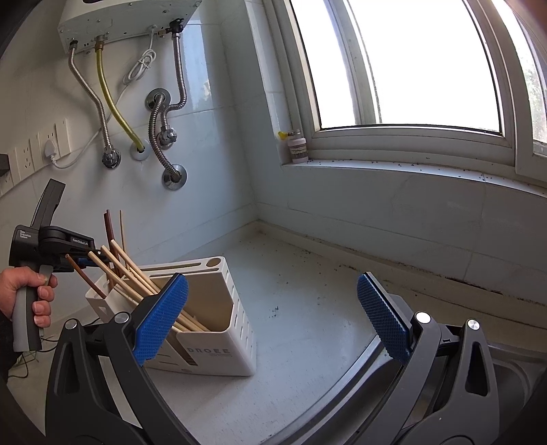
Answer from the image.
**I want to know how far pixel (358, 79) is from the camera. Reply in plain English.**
Approximately 0.357 metres.

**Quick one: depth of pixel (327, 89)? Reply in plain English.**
Depth: 0.418 metres.

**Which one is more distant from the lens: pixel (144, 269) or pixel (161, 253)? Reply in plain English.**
Pixel (161, 253) is the farther one.

